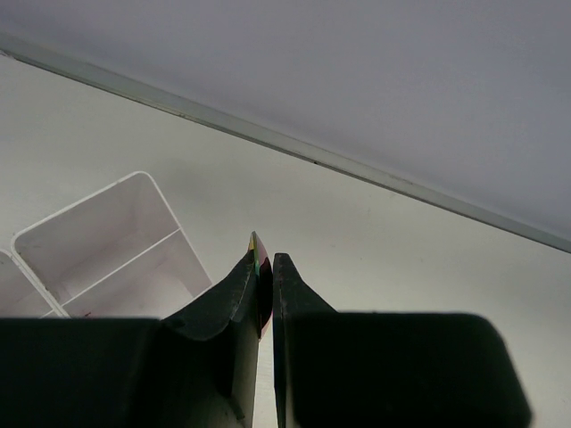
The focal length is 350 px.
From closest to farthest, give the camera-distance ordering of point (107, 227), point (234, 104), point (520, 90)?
point (107, 227), point (520, 90), point (234, 104)

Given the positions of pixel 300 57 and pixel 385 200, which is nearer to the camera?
pixel 300 57

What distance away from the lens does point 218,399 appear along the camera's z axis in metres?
0.067

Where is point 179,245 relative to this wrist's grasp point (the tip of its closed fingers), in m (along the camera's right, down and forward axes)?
(-0.081, 0.005, 0.147)

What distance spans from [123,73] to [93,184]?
0.143m

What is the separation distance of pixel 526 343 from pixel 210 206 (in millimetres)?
493

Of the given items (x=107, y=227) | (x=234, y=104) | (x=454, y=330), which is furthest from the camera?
(x=234, y=104)

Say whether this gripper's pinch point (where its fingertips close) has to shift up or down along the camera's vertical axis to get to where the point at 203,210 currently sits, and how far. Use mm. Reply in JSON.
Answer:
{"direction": "up", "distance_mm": 26}

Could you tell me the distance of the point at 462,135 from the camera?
1.363ft

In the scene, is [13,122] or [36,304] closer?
[36,304]

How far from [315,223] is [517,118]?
25.2 cm

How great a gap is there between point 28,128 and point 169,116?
0.143 meters

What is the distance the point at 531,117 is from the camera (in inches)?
14.61

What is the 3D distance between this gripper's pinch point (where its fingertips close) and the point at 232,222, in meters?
0.258

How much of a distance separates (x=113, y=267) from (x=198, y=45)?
23.9 centimetres

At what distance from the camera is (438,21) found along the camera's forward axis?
29.0cm

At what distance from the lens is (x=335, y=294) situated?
420 millimetres

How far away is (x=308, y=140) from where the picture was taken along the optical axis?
0.471 metres

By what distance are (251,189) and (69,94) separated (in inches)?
8.90

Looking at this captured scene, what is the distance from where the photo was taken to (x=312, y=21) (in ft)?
1.015

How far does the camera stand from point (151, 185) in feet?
0.834

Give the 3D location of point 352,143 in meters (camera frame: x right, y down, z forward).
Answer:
(0.094, -0.101, 0.464)

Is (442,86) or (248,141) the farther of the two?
(248,141)

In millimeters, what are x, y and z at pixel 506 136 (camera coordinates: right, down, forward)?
(263, -97, 405)

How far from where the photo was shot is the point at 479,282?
19.97 inches

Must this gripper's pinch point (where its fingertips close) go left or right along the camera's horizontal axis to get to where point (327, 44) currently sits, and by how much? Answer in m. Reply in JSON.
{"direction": "right", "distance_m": 0.049}

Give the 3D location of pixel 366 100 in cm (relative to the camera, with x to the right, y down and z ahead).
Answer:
(9.4, -13.3, 38.8)
